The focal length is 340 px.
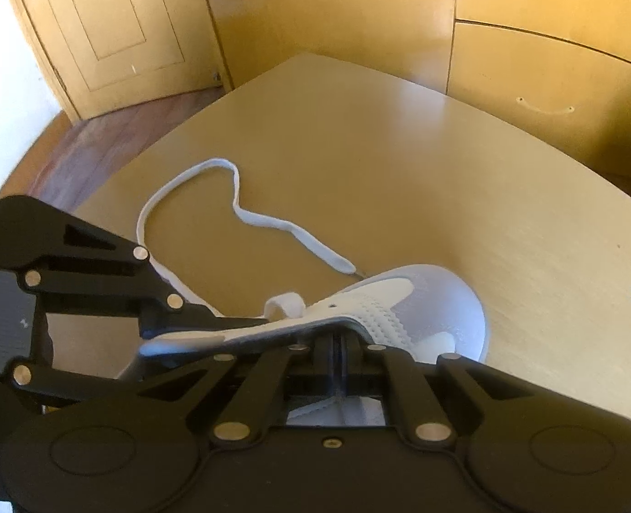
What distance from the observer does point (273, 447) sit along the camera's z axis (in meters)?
0.056

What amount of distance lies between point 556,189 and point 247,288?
0.910ft

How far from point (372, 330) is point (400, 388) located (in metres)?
0.045

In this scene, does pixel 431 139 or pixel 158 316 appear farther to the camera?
pixel 431 139

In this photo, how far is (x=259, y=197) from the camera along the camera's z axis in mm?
294

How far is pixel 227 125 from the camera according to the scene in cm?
37.2

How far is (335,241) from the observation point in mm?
255

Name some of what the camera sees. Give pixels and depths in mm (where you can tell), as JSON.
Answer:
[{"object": "white shoe", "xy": [440, 305]}, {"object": "wooden table", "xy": [422, 150], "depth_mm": 292}]

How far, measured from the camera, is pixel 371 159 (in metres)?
0.297

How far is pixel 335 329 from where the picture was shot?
12.3 centimetres

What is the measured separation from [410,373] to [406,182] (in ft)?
0.711

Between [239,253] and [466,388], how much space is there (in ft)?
0.714

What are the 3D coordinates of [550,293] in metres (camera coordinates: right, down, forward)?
(0.167, 0.026, 0.199)

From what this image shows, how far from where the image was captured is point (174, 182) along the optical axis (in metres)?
0.323

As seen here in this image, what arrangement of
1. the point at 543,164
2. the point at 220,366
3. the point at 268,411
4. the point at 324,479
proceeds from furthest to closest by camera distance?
the point at 543,164
the point at 220,366
the point at 268,411
the point at 324,479

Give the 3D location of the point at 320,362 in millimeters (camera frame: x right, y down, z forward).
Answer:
(1, 33, 104)

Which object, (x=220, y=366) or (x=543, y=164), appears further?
(x=543, y=164)

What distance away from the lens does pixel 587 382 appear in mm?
160
